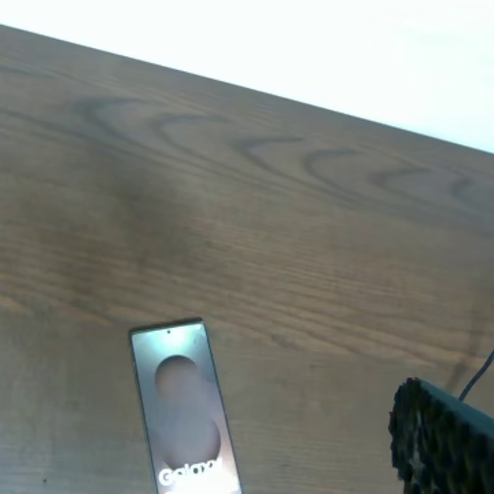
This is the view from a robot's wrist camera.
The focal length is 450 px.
| the phone at (179, 390) from gripper fingertips | 34.4 cm. |
